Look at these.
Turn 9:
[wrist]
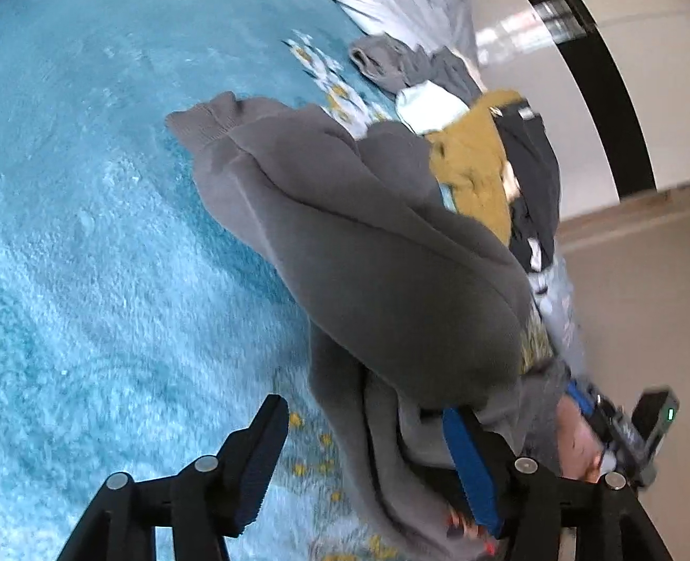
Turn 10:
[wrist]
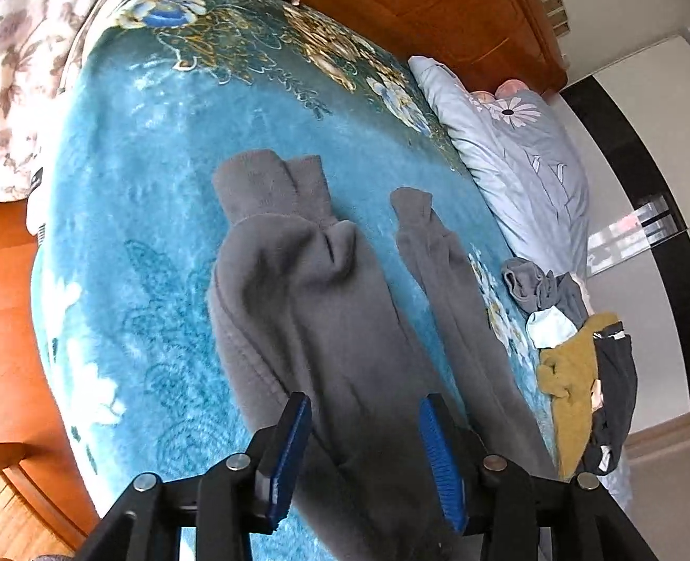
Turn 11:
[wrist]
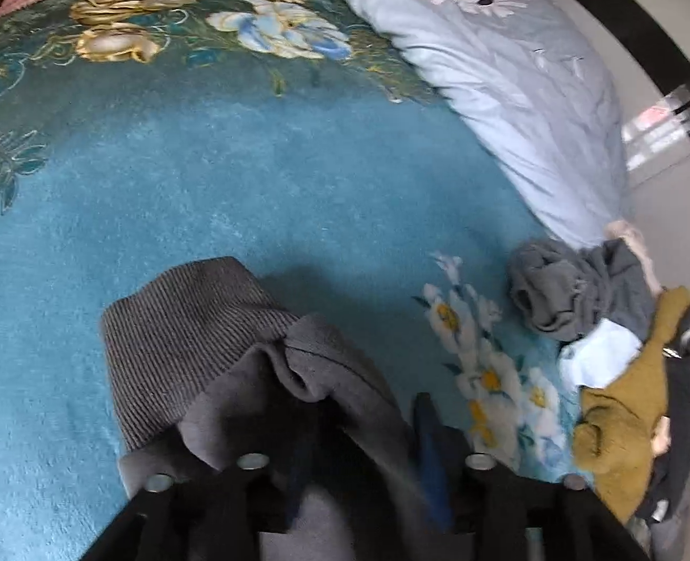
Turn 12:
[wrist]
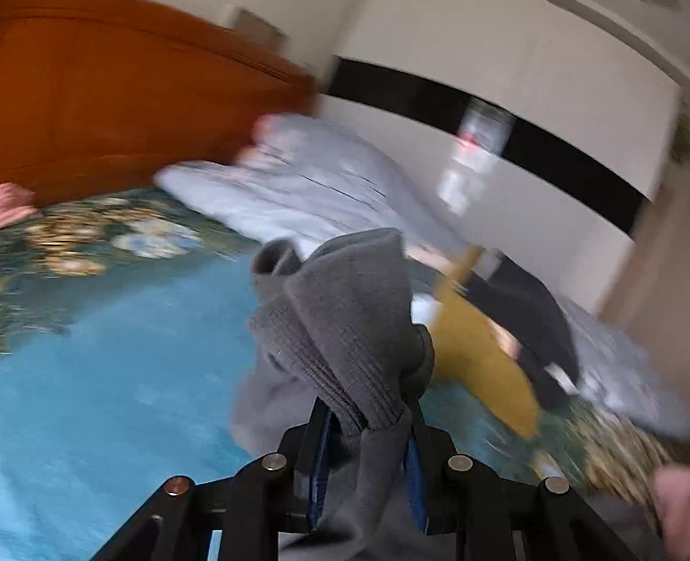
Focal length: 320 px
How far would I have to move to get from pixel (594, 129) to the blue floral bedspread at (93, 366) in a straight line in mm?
2135
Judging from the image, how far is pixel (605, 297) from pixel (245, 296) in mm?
2155
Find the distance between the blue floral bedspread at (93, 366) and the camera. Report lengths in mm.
282
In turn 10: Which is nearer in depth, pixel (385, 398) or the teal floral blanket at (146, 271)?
teal floral blanket at (146, 271)
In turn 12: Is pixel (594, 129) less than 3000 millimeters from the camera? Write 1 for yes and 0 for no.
1
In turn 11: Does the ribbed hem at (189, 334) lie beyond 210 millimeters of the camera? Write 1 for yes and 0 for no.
0
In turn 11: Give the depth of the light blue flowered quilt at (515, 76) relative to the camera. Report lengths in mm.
458
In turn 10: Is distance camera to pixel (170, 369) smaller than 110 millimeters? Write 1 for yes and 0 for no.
0
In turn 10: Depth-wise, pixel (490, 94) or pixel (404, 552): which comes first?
pixel (404, 552)
